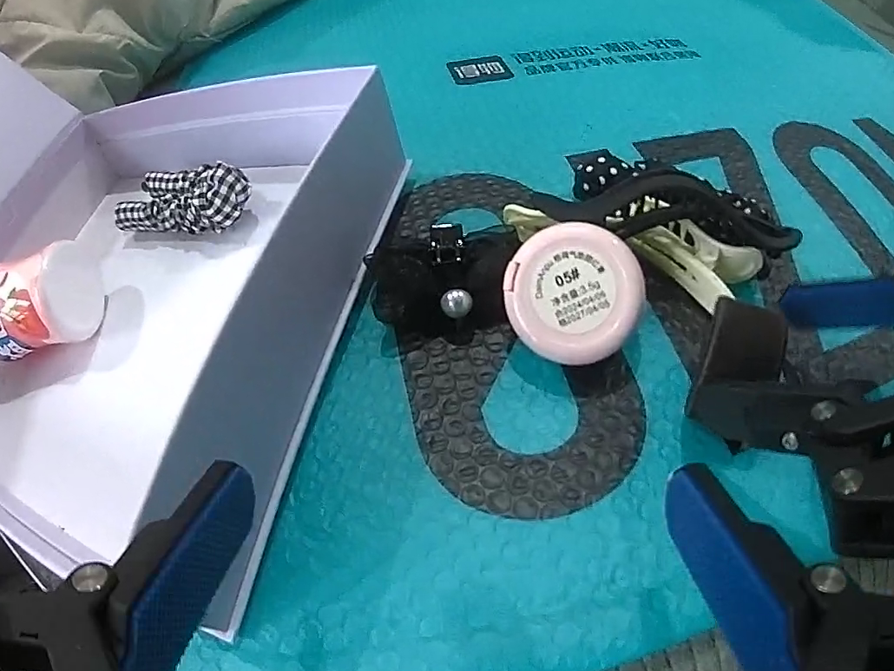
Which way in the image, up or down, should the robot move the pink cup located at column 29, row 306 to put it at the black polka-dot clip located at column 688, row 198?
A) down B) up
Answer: B
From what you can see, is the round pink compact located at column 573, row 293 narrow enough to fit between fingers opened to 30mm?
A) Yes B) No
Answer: B
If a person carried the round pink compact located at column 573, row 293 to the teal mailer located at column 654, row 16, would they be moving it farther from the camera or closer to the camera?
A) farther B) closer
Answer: A
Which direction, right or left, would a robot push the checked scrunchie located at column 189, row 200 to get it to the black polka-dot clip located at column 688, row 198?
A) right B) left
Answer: A
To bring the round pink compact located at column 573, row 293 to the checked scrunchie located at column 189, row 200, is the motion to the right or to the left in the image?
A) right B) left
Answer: B
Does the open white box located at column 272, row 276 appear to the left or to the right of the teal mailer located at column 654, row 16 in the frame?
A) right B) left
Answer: B
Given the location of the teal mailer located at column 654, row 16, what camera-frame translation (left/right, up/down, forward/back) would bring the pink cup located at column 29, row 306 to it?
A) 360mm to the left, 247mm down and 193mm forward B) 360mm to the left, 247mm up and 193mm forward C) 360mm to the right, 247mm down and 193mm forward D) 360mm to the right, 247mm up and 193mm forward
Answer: D
